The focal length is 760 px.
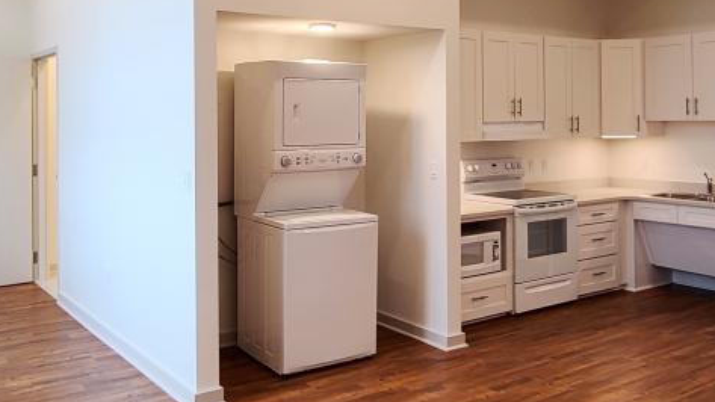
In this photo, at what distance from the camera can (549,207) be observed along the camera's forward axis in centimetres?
570

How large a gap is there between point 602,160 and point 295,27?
3.56 m

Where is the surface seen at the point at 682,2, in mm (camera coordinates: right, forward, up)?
(2776, 6460, 1714)

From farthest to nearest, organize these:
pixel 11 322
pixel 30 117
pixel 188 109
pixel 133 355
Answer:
pixel 30 117 → pixel 11 322 → pixel 133 355 → pixel 188 109

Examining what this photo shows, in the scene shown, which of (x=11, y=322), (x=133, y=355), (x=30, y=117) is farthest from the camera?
(x=30, y=117)

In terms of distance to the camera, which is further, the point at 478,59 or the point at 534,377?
the point at 478,59

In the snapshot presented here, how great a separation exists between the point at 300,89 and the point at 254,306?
1.32 metres

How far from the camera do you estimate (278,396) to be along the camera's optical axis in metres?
4.02

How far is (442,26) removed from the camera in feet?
15.4

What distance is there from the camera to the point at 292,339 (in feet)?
13.9

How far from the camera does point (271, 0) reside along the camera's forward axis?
12.9 ft

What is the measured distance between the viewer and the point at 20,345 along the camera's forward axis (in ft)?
16.3

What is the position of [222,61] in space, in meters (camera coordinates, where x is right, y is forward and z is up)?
(-0.88, 4.85, 0.91)

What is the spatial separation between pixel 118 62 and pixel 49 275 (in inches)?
118

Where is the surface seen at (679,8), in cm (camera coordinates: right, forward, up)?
(276, 649, 167)

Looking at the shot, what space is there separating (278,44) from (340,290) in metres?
1.73

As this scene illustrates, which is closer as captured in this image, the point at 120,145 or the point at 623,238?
the point at 120,145

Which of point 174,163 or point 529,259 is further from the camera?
point 529,259

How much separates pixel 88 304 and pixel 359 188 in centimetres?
212

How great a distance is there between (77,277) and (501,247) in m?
3.13

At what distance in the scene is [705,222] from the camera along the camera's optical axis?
5906 millimetres

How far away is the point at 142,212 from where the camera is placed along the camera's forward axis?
4.41m

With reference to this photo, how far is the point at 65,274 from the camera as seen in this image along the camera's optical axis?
586 centimetres
